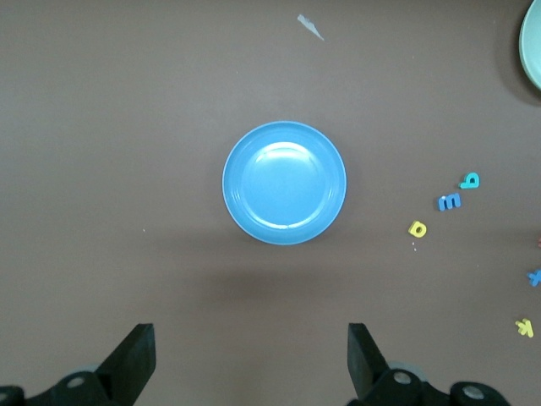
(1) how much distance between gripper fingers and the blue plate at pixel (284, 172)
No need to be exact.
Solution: around 39 centimetres
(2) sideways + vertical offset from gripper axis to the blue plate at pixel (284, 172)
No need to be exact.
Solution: 3 centimetres right, 8 centimetres up
